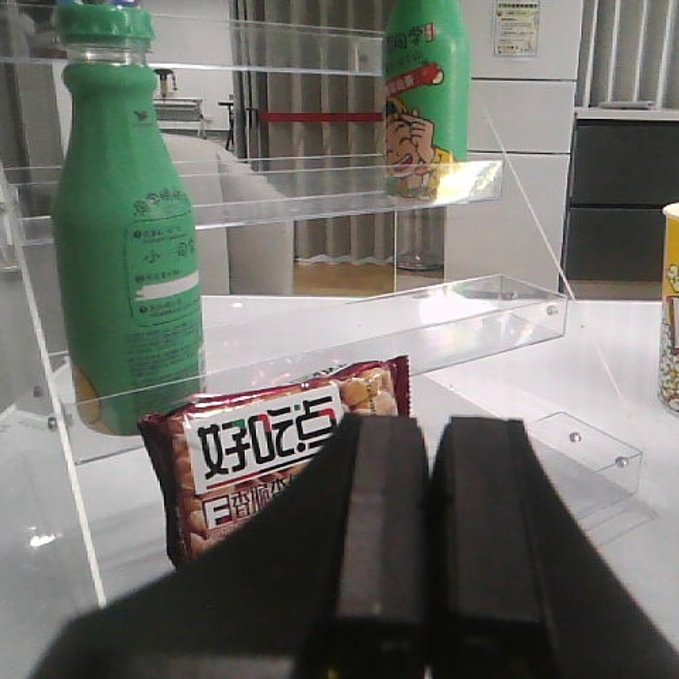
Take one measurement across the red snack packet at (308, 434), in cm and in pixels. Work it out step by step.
Actual size ≈ 13.7 cm
Opposite edges: (162, 491), (409, 396)
Size in pixels = √((409 − 162)² + (491 − 396)²) = 265 px
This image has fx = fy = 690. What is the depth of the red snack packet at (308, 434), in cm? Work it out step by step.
Depth = focal length × actual size / size in pixels = 690 × 13.7 / 265 = 35.7 cm
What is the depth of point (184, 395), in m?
0.353
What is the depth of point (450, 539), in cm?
8.1
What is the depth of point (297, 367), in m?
0.385
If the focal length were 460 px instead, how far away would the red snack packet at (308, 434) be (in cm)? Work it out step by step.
Depth = focal length × actual size / size in pixels = 460 × 13.7 / 265 = 23.8 cm
